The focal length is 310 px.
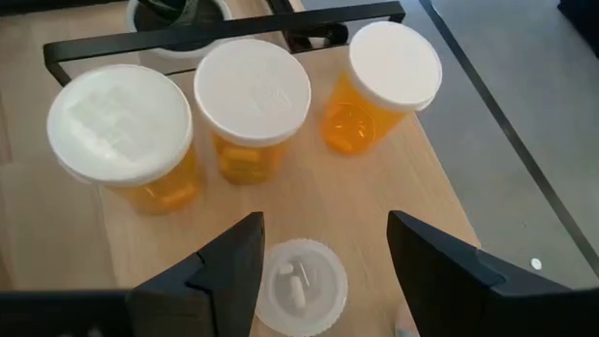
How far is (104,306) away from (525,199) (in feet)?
5.810

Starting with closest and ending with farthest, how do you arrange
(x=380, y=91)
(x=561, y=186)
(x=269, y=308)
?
(x=380, y=91) → (x=269, y=308) → (x=561, y=186)

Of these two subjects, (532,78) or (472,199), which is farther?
(532,78)

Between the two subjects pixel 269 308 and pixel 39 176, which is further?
pixel 39 176

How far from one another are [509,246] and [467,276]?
1.569 meters

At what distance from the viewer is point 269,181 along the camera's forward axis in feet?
0.580

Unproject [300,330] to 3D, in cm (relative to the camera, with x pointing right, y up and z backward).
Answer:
(0.0, -7.9, -15.2)

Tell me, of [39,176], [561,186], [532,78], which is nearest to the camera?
[39,176]

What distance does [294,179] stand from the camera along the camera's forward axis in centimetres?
18.0

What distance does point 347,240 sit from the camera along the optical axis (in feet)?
0.569

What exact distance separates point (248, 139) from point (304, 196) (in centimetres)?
7.3

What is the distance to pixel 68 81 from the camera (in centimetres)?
15.5

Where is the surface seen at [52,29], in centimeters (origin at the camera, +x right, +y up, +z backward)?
(-27.0, 15.2, -34.1)

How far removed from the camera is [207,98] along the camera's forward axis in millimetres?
114

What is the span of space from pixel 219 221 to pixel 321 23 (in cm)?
12.6

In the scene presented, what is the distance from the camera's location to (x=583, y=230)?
1442 mm

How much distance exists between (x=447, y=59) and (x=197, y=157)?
1.806 metres

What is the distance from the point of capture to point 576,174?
155.2 cm

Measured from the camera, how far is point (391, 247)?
0.335ft

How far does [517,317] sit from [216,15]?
1.065 ft

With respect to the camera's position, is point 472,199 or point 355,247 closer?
point 355,247

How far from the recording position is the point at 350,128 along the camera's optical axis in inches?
6.65

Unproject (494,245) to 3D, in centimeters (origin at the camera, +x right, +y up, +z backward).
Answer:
(83.2, -32.7, -131.9)
